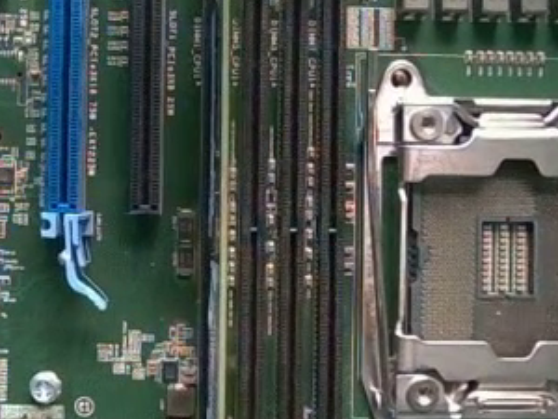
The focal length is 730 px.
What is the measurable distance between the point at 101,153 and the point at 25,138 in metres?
0.02

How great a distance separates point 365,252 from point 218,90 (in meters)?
0.06

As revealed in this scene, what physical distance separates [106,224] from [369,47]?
85 millimetres

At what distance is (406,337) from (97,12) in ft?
0.39

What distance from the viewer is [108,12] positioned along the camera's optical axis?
192mm

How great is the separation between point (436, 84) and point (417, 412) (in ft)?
0.29

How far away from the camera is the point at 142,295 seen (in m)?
0.19

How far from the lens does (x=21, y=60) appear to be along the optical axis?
0.618 feet

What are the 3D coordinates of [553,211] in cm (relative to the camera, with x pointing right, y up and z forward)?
(7.3, 0.0, 20.6)

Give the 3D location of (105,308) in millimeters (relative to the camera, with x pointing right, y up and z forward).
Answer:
(-43, -24, 179)

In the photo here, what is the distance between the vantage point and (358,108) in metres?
0.20

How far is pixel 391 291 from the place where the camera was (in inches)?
7.87

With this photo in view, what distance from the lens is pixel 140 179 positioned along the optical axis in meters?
0.19

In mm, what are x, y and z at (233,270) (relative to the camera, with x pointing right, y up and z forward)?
(-12, -16, 194)

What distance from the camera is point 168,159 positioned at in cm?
19.4

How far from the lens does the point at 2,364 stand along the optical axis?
188mm

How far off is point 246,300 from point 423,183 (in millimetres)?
56

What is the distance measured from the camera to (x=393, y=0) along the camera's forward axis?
0.663 ft
